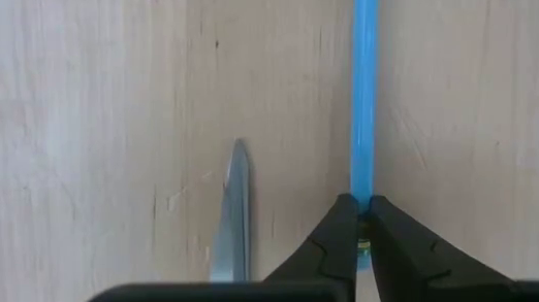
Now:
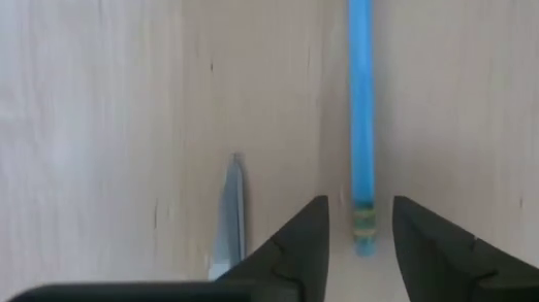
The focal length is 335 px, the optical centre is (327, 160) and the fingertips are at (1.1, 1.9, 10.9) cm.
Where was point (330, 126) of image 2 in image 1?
[339, 117]
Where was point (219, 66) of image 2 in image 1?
[225, 44]
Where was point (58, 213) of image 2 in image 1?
[51, 207]
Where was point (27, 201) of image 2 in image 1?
[18, 191]
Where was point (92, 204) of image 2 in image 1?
[87, 197]
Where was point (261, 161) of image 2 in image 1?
[264, 157]
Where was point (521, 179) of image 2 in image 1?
out of view
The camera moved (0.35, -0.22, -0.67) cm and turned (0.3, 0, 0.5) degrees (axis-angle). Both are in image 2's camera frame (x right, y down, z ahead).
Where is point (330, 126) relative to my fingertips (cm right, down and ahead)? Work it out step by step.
Match in image 1: (339, 117)
Lens distortion: small
Without the rotation = (339, 117) rotated by (-0.3, 0, -0.5) degrees = (339, 119)
Disparity in x = 339 − 330 = 9 px, too small to triangulate
Estimated depth ≈ 11.3 cm
Right of the camera = (x − centre x) × depth ÷ focal length = (330 − 327) × 11.3 ÷ 335 = 0.1 cm
Down from the camera = (y − centre y) × depth ÷ focal length = (126 − 160) × 11.3 ÷ 335 = -1.1 cm
From the fingertips = (right, down, depth) − fingertips = (0.1, -1.1, 11.3) − (1.1, 1.9, 10.9) = (-1.0, -3.0, 0.4) cm
If I closed now, would that point be between the fingertips? no
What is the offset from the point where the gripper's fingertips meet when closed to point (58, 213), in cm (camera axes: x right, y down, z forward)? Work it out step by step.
Match in image 1: (51, 207)
Lens distortion: small
Without the rotation = (51, 207) rotated by (-0.3, 0, -0.5) degrees = (51, 211)
Disparity in x = 51 − 58 = -7 px, too small to triangulate
Estimated depth ≈ 12.0 cm
Right of the camera ≈ -9.8 cm
Down from the camera ≈ 1.9 cm
From the fingertips = (right, down, depth) − fingertips = (-9.8, 1.9, 12.0) − (1.1, 1.9, 10.9) = (-10.9, 0.0, 1.1) cm
If I closed now, would that point be between the fingertips? no
